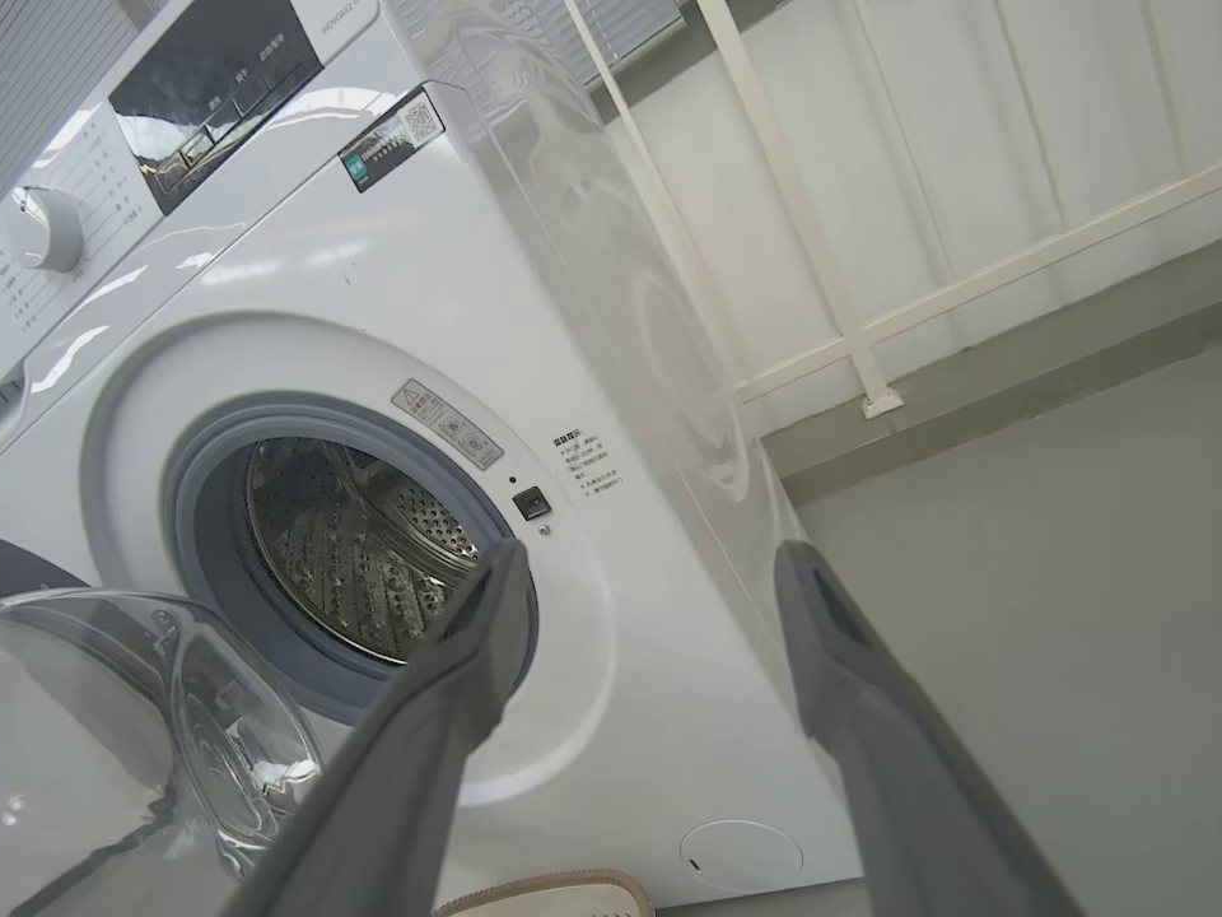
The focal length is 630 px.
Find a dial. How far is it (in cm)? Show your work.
Location: (46, 227)
Edges: (43, 189), (43, 269)
Size in pixels = 269 - 189 = 80 px
True size ≈ 5.2 cm
Depth = focal length × true size / size in pixels = 630 × 5.2 / 80 = 41.0 cm
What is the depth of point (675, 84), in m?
1.05
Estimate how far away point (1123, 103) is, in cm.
93.9
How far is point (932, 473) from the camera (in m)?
1.05
